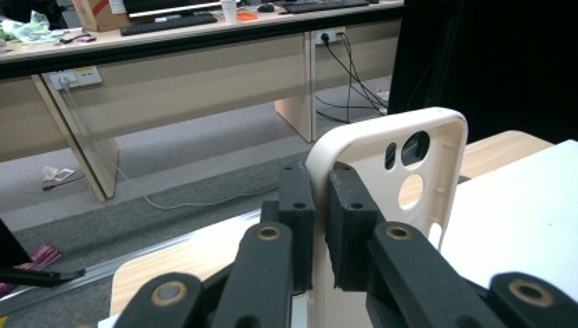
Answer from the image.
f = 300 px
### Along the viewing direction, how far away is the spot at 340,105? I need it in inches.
91.8in

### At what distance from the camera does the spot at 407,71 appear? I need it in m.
1.469m

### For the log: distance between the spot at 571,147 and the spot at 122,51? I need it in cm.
109.7cm

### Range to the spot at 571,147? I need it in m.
0.530m

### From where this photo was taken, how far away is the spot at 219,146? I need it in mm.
1998mm

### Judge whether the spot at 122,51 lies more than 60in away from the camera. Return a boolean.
False

